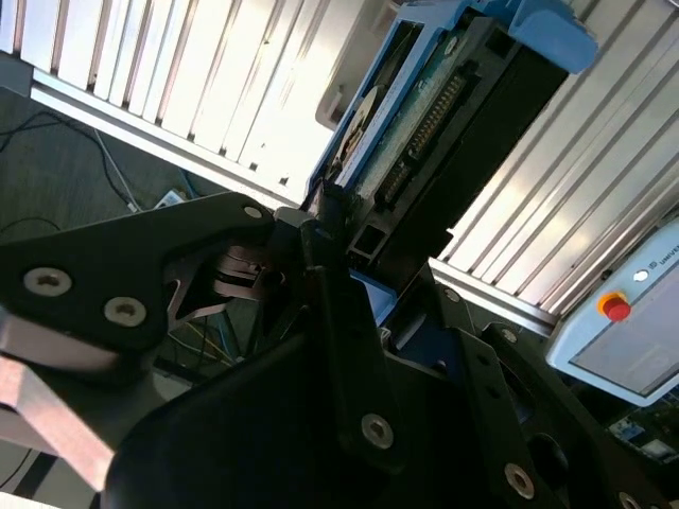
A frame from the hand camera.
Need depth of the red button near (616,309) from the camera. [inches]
20.7 inches.
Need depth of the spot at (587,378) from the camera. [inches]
24.2 inches.
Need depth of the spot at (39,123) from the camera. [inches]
53.0 inches.
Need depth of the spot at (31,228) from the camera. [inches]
60.2 inches.
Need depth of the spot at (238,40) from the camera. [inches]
17.4 inches.
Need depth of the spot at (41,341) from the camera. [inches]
2.5 inches.
